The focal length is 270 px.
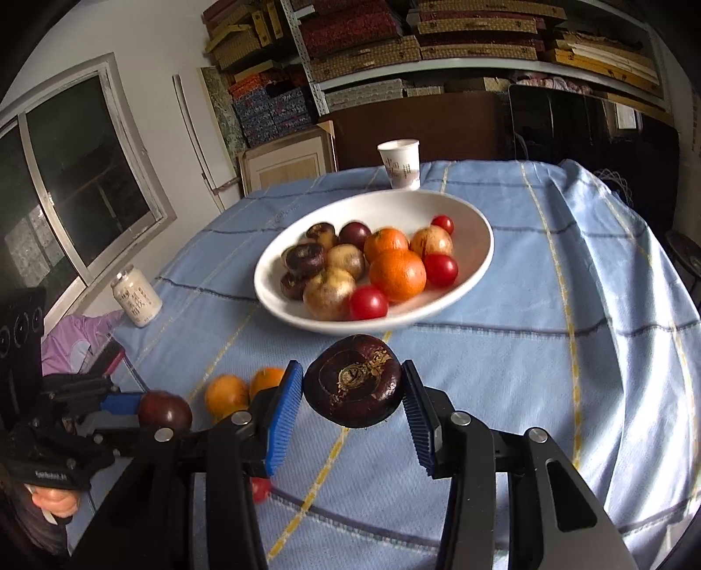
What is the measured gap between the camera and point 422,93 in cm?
96.3

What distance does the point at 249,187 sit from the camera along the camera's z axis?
1472 mm

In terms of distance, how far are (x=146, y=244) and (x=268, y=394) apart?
4.742ft

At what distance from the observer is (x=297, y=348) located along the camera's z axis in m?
0.237

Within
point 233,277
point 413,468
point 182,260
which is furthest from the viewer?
point 182,260

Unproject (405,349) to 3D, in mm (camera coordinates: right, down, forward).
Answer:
(41, 40, 209)

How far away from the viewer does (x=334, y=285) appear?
0.712ft

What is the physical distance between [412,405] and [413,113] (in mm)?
1291

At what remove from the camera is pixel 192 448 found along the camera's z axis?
0.064 metres

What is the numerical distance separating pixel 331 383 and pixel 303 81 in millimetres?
1673

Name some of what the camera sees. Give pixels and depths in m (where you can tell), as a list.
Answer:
- white bowl [476,246]: 0.245 m
- brown water chestnut [354,380]

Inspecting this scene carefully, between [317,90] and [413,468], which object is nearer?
[413,468]

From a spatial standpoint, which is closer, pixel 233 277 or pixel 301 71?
pixel 233 277

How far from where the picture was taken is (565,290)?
199 mm

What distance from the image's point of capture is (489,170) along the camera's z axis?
0.436 meters

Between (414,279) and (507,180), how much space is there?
359 millimetres

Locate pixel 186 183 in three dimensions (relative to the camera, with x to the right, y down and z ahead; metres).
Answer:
(-0.934, -0.649, 1.203)

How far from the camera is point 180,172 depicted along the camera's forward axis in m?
1.153
